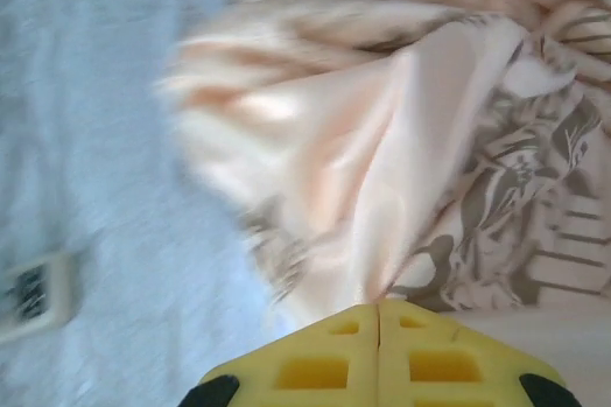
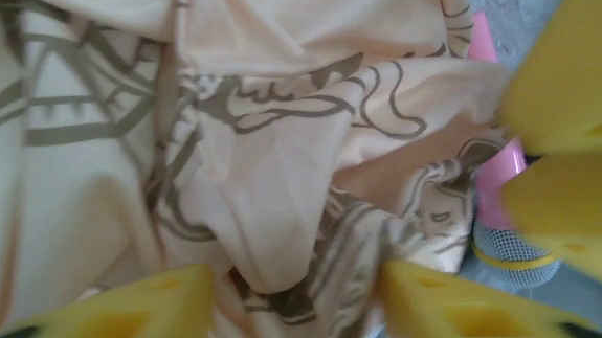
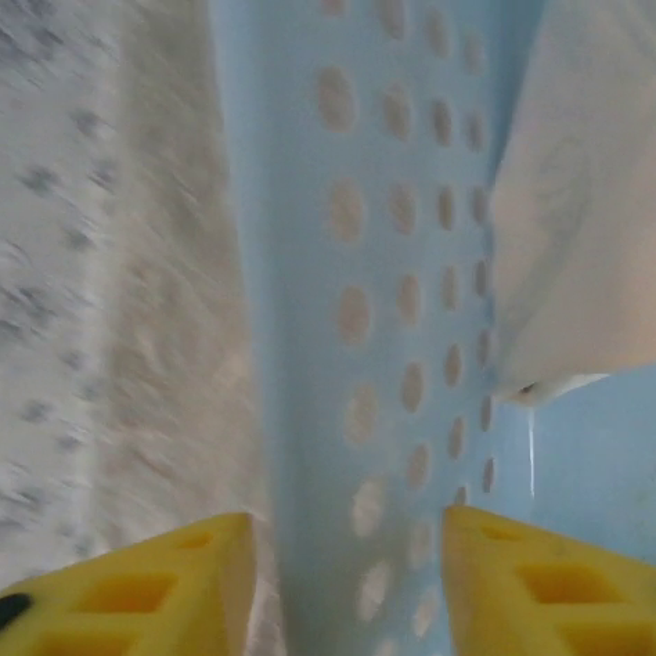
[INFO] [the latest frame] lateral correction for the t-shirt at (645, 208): Right.
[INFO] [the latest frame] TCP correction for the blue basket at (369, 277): Right: 0.3 centimeters / up: 4.2 centimeters.
